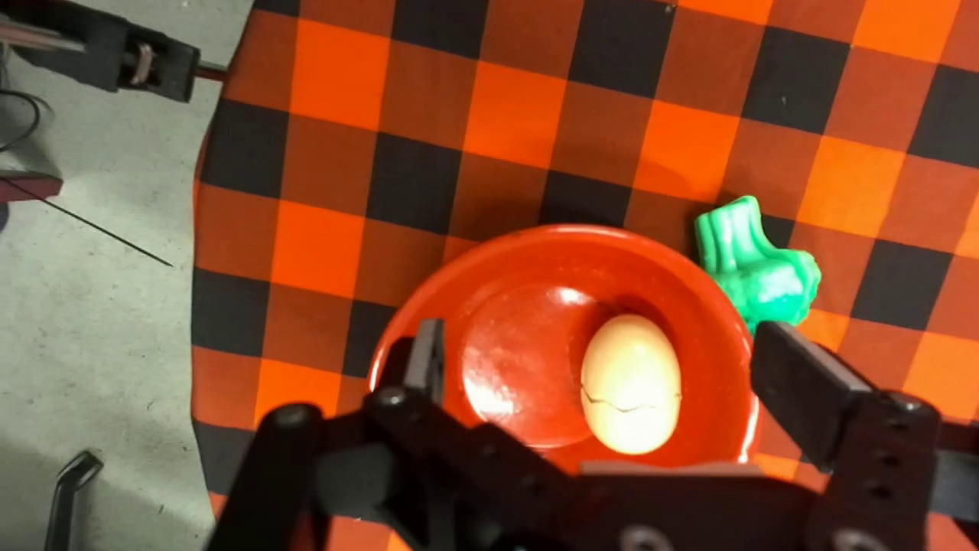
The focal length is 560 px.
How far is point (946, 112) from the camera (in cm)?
25.8
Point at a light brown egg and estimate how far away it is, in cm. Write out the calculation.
Location: (632, 383)
Endpoints: (580, 384), (680, 384)
Apparent size = 680 - 580 = 100 px
Real size ≈ 4.3 cm
Distance = focal length * real size / apparent size = 560 * 4.3 / 100 = 24.1 cm
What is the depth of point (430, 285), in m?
0.219
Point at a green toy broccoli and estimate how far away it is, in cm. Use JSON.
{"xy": [765, 280], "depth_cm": 22.7}
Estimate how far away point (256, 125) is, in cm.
25.9
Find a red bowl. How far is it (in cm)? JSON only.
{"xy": [513, 344], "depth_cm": 28.3}
